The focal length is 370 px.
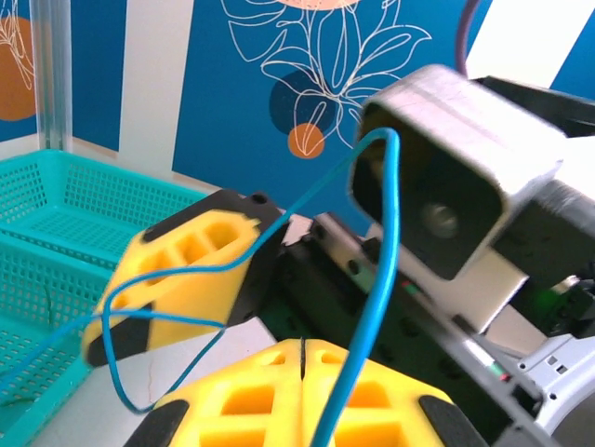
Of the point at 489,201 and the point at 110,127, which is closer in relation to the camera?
the point at 489,201

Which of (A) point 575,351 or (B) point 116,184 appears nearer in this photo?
(A) point 575,351

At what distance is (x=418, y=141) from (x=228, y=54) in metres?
0.57

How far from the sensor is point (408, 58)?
0.53 m

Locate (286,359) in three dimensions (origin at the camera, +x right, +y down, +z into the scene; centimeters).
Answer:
(-0.2, 3.0, 8.0)

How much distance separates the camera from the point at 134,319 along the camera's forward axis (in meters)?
0.11

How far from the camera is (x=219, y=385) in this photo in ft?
0.23

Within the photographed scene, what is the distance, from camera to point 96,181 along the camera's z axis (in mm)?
676

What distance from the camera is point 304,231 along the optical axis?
677mm

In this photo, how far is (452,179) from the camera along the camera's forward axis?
3.39 inches

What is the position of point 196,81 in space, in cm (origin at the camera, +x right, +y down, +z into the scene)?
(-16.9, -23.6, 60.8)

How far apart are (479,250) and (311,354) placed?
0.05m

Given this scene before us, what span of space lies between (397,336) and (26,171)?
714mm

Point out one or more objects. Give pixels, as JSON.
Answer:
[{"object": "thin blue cable", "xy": [382, 280]}]

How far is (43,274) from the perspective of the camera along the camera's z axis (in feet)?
1.43

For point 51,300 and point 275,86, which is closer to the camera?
point 51,300

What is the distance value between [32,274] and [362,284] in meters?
0.46

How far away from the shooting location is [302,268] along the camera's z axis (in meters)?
0.15
